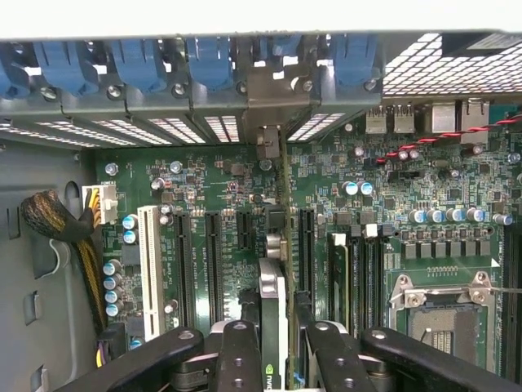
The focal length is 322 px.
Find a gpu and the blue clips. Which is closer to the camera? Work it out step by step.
Gpu: at (277, 269), depth ≈ 15.3 cm
Blue clips: at (139, 60), depth ≈ 8.6 cm
Compare the depths: 8.6 < 15.3
Closer: blue clips
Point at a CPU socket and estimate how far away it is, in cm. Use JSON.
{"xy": [441, 314], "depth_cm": 22.1}
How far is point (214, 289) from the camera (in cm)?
21.6
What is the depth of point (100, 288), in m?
0.206
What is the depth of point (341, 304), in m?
0.209
